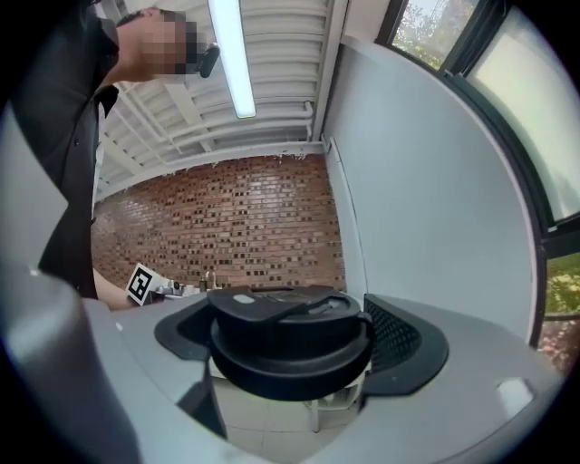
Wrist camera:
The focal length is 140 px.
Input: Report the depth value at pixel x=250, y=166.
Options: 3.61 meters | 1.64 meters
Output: 1.64 meters
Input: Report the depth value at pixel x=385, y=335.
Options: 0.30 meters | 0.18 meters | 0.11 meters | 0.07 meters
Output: 0.07 meters
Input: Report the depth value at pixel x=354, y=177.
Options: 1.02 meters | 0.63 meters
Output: 1.02 meters
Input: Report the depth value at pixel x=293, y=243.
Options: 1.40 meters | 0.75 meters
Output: 1.40 meters
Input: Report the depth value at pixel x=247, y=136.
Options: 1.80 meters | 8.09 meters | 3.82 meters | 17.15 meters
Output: 1.80 meters
